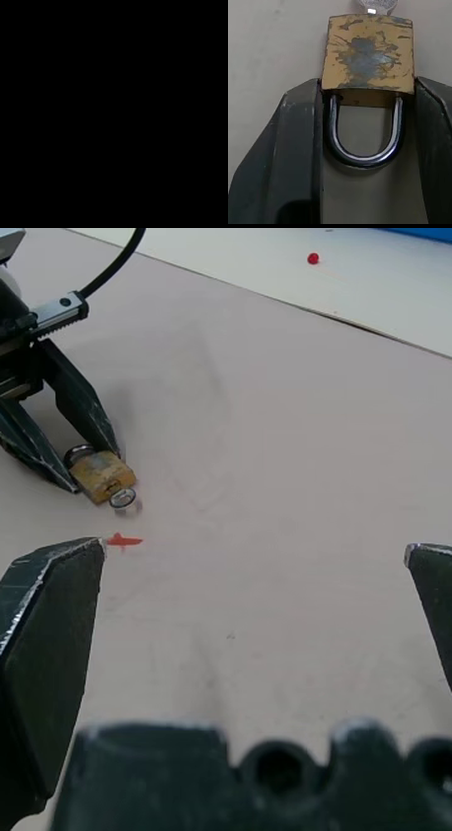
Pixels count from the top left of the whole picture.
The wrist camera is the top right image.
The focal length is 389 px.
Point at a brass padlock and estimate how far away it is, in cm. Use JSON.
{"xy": [368, 58], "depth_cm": 9.5}
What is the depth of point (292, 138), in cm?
7.0
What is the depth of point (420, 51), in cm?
10.7
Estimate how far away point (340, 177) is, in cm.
9.0
